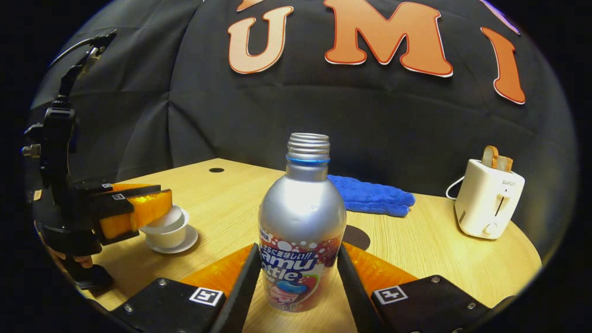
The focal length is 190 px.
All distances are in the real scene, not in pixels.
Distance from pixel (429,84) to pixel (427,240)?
41.4 cm
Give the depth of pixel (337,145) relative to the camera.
52.7 cm
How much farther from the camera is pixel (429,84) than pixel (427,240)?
7.6 cm
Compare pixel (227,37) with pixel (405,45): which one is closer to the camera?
Pixel (405,45)
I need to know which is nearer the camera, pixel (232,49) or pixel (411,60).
Pixel (411,60)
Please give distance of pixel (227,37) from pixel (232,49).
8.1 cm
